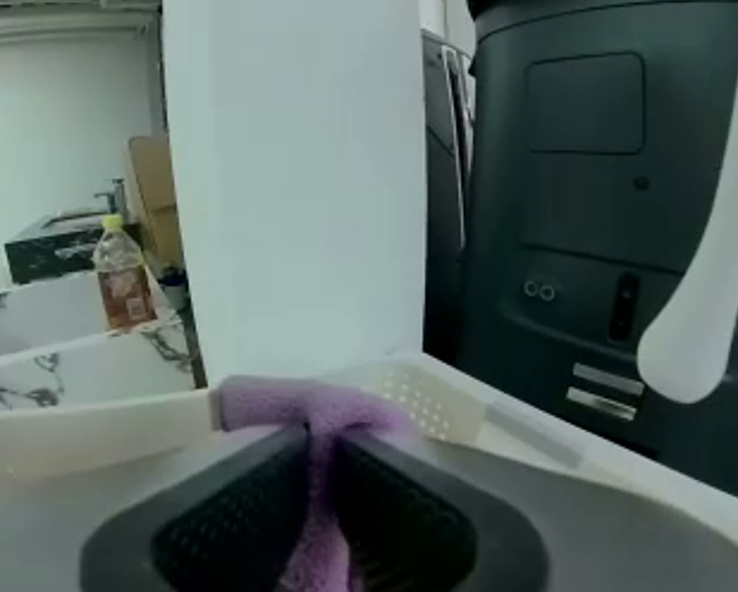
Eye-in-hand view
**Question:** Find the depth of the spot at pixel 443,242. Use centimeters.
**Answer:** Approximately 87.6 centimeters

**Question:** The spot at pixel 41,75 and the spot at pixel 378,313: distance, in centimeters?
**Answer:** Approximately 395.5 centimeters

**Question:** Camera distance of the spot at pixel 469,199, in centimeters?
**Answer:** Approximately 58.1 centimeters

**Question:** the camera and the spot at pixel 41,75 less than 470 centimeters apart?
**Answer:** Yes

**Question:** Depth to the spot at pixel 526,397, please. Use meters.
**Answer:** Approximately 0.554 meters

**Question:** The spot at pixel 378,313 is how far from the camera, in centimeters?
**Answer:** Approximately 42.1 centimeters

